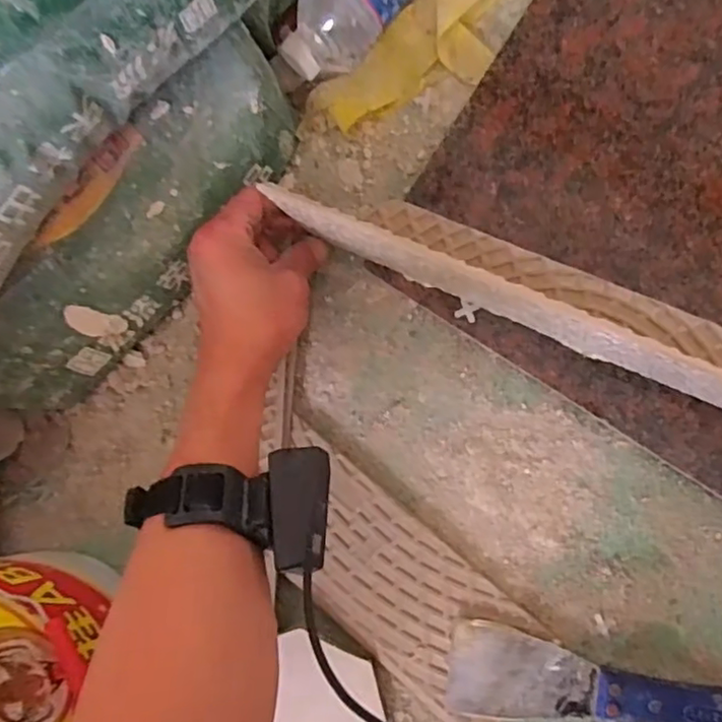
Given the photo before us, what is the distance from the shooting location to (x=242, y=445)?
394mm

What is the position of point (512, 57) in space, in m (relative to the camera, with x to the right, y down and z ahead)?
(0.117, -0.229, 0.460)

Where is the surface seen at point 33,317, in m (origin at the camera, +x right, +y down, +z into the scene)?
(-0.224, -0.030, 0.476)

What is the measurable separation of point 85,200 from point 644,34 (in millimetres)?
418

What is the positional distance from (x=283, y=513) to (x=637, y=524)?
9.71 inches

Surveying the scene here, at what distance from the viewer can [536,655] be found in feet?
1.345

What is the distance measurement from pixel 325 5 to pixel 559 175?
214 millimetres

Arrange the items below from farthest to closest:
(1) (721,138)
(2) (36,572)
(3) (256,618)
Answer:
(2) (36,572), (1) (721,138), (3) (256,618)

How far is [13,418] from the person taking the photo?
563 mm

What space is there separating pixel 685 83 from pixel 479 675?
17.68 inches

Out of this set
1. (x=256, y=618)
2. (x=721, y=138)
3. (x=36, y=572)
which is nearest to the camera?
(x=256, y=618)

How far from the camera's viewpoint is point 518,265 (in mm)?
437

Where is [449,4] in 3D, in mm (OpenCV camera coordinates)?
(72, -278, 486)

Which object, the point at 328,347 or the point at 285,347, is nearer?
the point at 285,347

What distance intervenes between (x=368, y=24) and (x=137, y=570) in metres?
0.406

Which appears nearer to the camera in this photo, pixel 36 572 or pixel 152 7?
pixel 152 7

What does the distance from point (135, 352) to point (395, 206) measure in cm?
24.8

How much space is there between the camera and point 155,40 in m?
0.390

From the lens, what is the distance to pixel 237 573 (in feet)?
1.137

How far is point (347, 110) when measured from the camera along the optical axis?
1.634ft

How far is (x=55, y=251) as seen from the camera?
0.473 metres

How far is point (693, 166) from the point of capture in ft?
1.358
